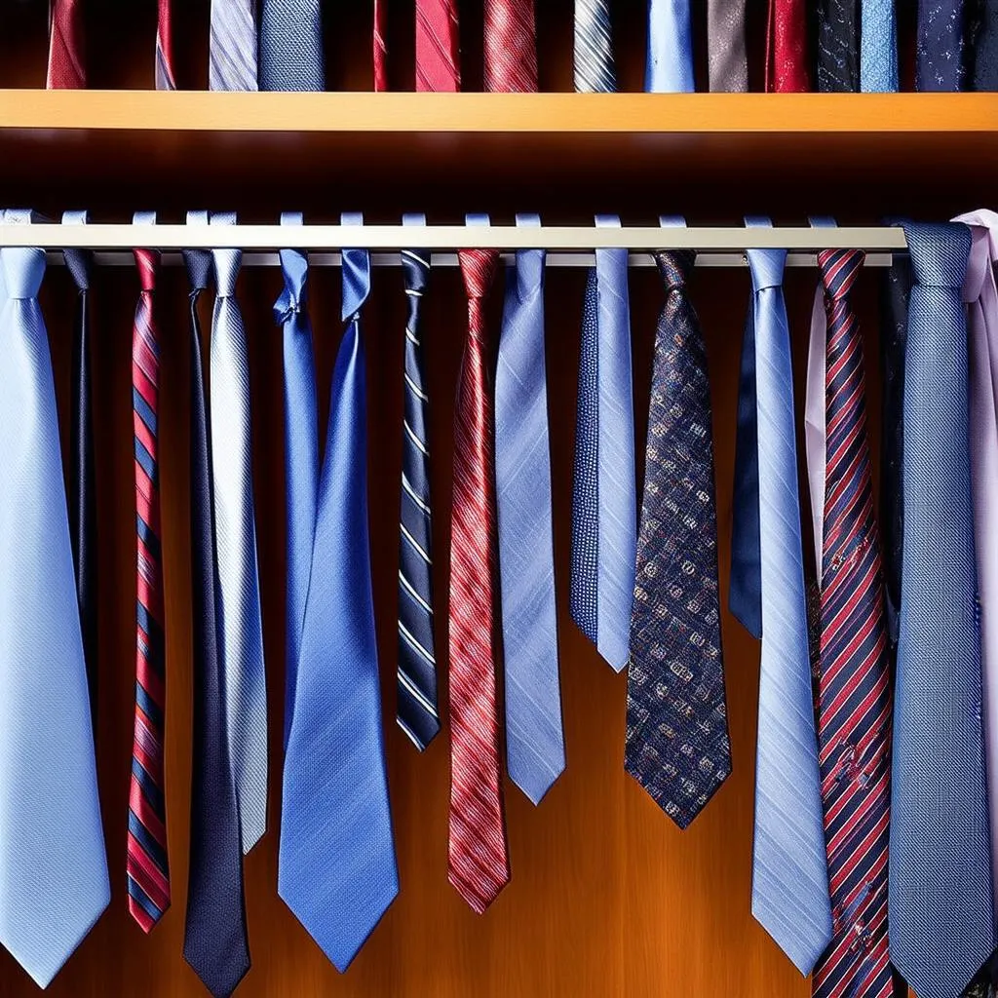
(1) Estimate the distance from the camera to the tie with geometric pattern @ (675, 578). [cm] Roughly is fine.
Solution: 119 centimeters.
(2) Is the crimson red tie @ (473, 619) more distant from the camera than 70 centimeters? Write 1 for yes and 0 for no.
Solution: 1
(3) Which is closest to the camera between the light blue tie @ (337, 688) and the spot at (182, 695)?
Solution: The light blue tie @ (337, 688).
